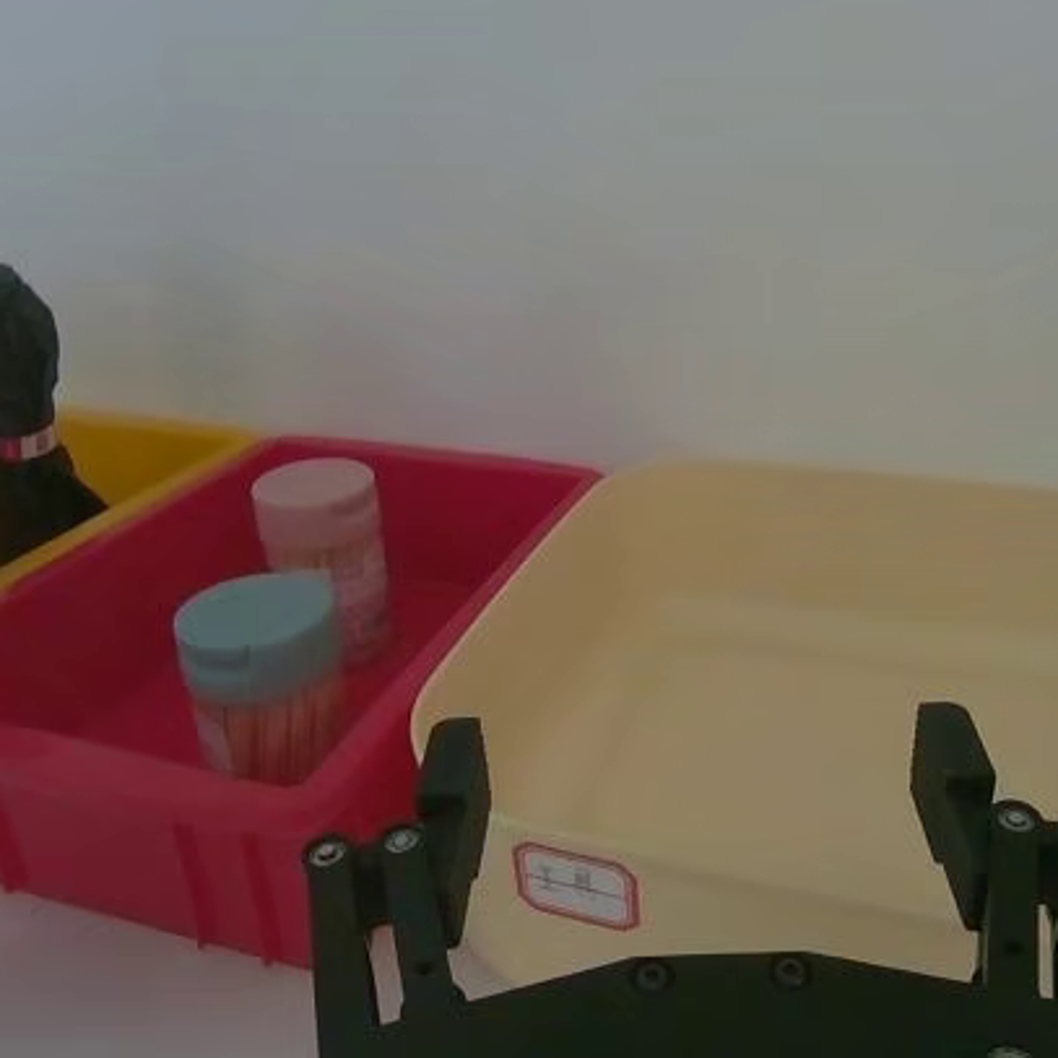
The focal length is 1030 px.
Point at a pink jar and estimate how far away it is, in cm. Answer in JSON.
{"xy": [318, 505], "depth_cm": 40.7}
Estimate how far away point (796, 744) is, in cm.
40.3
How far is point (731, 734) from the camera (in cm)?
40.8
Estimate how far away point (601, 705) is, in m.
0.417
